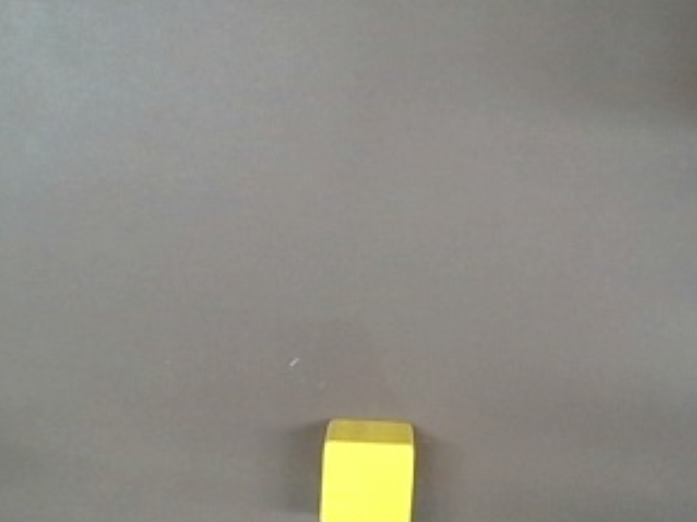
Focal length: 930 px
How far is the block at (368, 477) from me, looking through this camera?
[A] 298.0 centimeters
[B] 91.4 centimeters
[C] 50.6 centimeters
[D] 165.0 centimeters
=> C
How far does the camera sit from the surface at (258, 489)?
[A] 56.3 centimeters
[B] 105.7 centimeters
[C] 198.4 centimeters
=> A
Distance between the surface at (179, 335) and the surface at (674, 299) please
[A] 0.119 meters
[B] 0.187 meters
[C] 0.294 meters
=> C
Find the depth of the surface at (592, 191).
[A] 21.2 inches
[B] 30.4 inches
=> A
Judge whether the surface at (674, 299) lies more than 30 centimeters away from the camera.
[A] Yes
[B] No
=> A
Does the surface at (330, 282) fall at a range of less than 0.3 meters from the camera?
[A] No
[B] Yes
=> A
